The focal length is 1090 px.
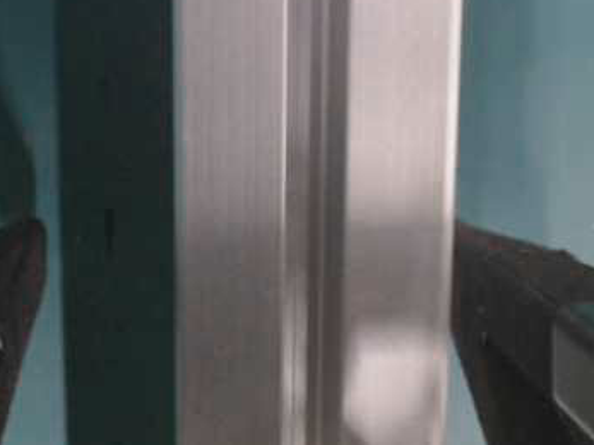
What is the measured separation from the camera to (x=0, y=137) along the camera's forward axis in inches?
5.99

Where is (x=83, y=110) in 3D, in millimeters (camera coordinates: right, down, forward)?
(-30, -16, 152)

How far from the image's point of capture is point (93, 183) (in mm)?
154

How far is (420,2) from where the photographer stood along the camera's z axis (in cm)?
11.3

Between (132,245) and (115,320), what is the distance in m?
0.012

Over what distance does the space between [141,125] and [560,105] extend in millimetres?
61

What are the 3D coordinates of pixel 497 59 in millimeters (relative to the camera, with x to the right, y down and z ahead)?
(29, -24, 158)

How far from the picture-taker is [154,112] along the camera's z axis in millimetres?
153

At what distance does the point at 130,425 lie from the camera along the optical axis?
6.40 inches

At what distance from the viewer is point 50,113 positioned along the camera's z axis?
15.2cm

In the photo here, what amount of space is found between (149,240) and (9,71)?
0.102ft

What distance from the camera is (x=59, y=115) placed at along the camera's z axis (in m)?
0.152

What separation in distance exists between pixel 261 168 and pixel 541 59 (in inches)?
2.43

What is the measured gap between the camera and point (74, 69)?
0.495ft

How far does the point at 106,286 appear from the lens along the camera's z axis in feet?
0.518

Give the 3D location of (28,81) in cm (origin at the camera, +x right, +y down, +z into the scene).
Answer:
(-3.8, -2.0, 15.1)
